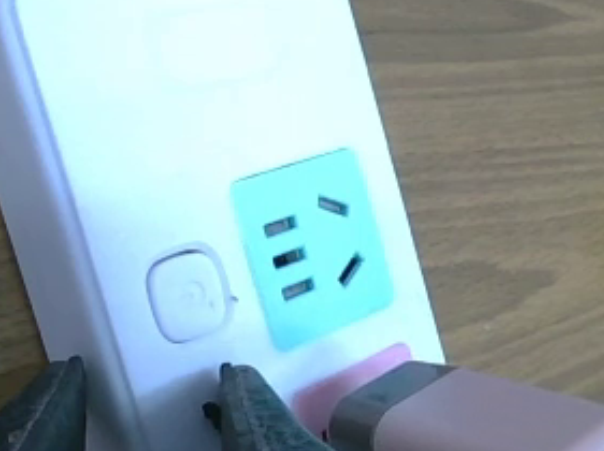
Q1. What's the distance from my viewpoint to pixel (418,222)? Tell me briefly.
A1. The depth is 0.231 m.

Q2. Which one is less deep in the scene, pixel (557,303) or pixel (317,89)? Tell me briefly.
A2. I'd say pixel (317,89).

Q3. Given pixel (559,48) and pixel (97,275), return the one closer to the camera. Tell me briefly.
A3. Pixel (97,275) is nearer the lens.

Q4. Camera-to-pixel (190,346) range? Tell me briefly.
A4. The depth is 0.145 m.

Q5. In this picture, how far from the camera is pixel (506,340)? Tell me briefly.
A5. Roughly 0.248 m from the viewpoint.

